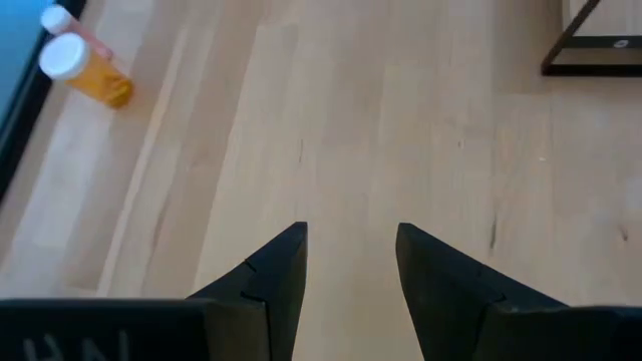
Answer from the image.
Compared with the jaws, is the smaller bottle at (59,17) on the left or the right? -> left
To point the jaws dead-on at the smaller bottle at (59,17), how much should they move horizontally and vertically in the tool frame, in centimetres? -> 27.0 centimetres left / 10.1 centimetres up
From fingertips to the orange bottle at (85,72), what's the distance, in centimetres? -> 32.3 centimetres
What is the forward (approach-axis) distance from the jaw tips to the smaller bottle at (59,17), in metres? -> 0.254 metres
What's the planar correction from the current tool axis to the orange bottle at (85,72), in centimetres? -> 23.3 centimetres left / 5.1 centimetres up
